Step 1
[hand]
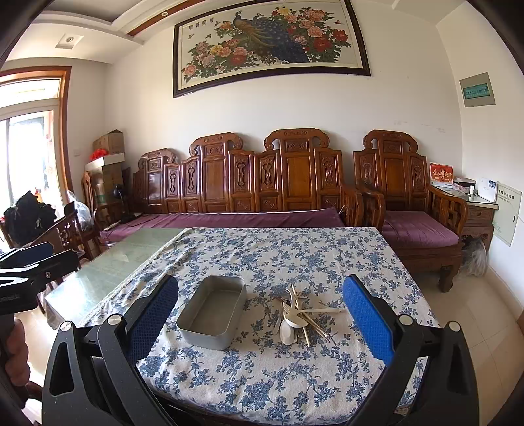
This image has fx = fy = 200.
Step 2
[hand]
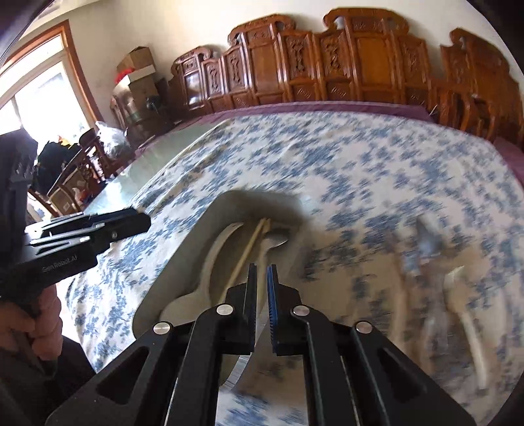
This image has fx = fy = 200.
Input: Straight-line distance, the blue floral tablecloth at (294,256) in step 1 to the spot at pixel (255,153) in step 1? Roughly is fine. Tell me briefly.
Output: Approximately 4 feet.
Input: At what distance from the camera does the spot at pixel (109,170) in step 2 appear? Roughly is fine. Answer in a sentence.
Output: The camera is 4 feet from the spot at pixel (109,170) in step 2.
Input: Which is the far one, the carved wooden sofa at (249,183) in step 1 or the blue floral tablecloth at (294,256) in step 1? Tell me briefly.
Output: Looks like the carved wooden sofa.
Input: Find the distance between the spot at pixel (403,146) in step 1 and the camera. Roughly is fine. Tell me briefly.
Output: Somewhere near 4 feet.
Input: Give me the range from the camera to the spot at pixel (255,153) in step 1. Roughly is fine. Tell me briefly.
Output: Maybe 5 feet.
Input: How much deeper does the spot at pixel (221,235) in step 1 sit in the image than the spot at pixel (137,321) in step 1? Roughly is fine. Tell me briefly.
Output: Something like 3 feet.
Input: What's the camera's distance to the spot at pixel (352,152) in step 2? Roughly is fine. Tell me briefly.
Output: Somewhere near 1 foot.
